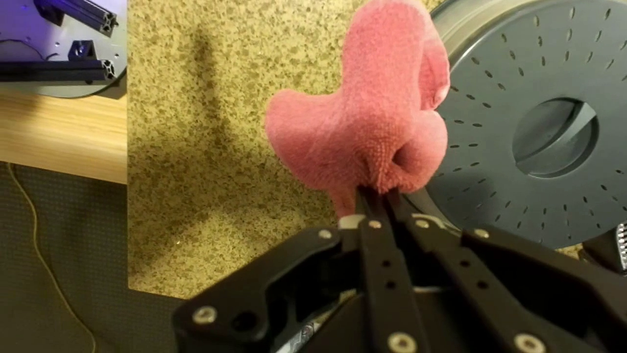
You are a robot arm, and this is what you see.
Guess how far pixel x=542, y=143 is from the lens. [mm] Roughly 293 mm.
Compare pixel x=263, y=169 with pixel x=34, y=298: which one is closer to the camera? Pixel x=263, y=169.
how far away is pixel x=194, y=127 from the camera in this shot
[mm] Roughly 384 mm.
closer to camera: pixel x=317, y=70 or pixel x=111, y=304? Pixel x=317, y=70.
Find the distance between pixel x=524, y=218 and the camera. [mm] Roughly 311 mm.
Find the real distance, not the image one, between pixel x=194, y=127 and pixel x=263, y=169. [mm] Roughly 86 mm.
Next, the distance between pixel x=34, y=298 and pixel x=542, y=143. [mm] Roughly 2040 mm.
